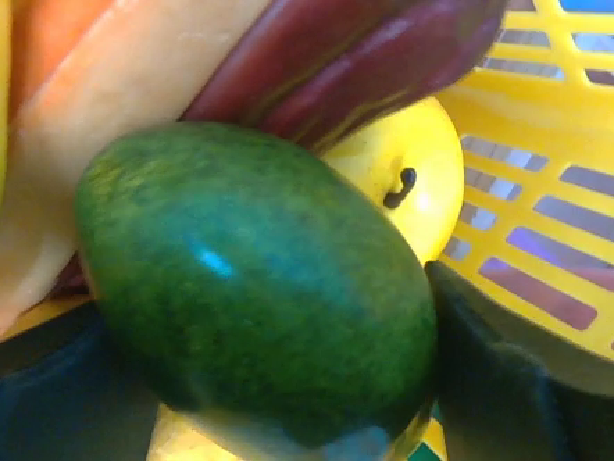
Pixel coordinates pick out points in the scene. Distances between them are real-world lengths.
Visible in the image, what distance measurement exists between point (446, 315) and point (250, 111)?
0.191 feet

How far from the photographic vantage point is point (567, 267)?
169 mm

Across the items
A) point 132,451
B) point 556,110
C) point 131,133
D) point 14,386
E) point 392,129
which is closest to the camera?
point 14,386

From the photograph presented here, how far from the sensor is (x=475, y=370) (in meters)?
0.093

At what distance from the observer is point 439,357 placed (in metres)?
0.118

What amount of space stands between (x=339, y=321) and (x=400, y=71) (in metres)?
0.054

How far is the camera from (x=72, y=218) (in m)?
0.098

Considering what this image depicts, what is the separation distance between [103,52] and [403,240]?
62 mm

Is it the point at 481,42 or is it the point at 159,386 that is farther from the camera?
the point at 481,42

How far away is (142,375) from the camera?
0.095 m

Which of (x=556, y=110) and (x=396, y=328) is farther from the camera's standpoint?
(x=556, y=110)

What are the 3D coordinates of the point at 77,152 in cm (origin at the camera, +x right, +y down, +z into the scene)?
(-3.7, -1.3, 8.8)

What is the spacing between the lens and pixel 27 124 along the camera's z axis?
0.083m

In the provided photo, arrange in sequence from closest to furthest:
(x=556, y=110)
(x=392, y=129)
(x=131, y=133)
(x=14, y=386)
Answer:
(x=14, y=386) → (x=131, y=133) → (x=392, y=129) → (x=556, y=110)

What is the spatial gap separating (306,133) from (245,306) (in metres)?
0.045

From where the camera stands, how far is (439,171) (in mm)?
164

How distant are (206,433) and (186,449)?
4.9 cm

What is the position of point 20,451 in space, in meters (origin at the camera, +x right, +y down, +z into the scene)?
(-0.036, 0.028, 0.071)

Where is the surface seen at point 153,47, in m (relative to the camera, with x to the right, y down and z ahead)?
(-0.023, -0.027, 0.080)

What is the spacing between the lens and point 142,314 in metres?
0.086

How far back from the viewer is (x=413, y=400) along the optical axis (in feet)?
0.327

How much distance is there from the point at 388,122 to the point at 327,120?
3.9cm

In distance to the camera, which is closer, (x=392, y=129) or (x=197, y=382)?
(x=197, y=382)
